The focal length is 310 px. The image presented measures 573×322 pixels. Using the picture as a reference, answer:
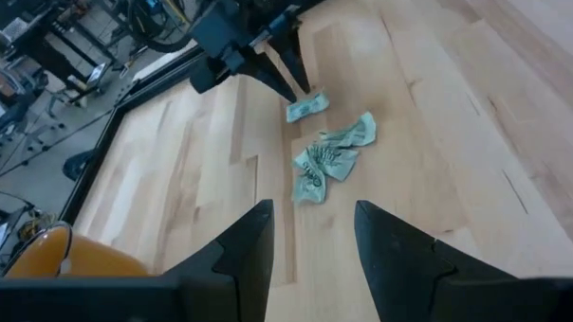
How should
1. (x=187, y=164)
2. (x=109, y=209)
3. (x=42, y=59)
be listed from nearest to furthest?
(x=187, y=164) < (x=109, y=209) < (x=42, y=59)

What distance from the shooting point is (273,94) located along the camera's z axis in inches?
16.22

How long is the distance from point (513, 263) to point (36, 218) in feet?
11.175

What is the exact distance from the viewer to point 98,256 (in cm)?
29.1

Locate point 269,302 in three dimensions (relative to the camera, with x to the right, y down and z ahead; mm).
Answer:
(-13, 114, 246)

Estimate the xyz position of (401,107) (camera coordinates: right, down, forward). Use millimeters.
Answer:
(109, -51, 290)

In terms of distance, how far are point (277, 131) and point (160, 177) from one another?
195 mm

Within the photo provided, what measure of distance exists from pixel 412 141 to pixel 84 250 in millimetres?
310

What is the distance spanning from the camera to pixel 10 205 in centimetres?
277.4

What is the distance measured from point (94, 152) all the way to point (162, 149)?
0.187m

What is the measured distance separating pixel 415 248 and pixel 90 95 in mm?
4780

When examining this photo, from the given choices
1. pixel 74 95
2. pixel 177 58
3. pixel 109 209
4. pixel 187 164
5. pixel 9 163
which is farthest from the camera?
pixel 74 95

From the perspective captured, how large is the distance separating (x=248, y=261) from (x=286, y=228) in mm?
217

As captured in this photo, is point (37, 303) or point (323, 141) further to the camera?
point (323, 141)

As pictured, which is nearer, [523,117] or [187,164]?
[523,117]

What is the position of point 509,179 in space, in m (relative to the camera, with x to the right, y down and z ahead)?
(0.152, 0.013, 0.207)

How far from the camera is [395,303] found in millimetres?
75

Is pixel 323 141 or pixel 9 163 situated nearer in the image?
pixel 323 141

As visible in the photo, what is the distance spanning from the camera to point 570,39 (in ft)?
0.794

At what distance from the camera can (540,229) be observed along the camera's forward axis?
0.601ft

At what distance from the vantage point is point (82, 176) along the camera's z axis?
1.765ft

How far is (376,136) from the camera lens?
28.5 cm

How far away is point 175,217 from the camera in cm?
37.0
